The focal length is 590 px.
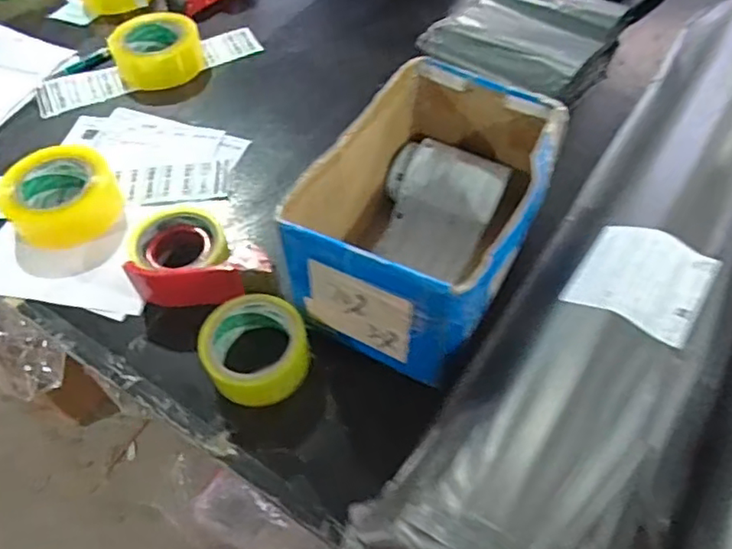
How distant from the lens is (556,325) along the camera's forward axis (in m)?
0.484

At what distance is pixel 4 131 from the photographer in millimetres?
818

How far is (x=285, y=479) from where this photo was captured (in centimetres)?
52.0

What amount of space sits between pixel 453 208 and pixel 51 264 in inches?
17.92

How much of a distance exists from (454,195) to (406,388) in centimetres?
21.3

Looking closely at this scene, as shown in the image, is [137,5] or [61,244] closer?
[61,244]

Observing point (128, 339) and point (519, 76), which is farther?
point (519, 76)

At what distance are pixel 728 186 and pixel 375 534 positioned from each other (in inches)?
17.92

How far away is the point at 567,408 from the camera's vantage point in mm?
430

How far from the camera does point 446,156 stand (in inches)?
25.59

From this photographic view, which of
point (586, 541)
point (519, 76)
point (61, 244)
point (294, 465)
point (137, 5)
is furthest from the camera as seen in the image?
point (137, 5)

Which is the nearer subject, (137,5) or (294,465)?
(294,465)

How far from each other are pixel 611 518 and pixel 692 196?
0.323 m

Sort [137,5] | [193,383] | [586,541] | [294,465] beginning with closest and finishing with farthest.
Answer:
[586,541]
[294,465]
[193,383]
[137,5]

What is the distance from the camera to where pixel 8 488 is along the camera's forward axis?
1.409 m

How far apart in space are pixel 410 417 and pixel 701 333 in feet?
0.853

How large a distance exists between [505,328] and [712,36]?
0.533 m

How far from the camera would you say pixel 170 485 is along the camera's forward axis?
1016 millimetres

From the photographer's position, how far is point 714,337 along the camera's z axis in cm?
48.4

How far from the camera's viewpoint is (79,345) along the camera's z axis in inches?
24.11

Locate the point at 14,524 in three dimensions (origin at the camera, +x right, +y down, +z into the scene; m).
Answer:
(-0.819, 0.583, 1.374)

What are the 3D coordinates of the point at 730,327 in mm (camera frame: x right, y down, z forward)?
(319, 46, 516)

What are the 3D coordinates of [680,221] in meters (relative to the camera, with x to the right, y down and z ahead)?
(0.285, -0.048, 0.536)
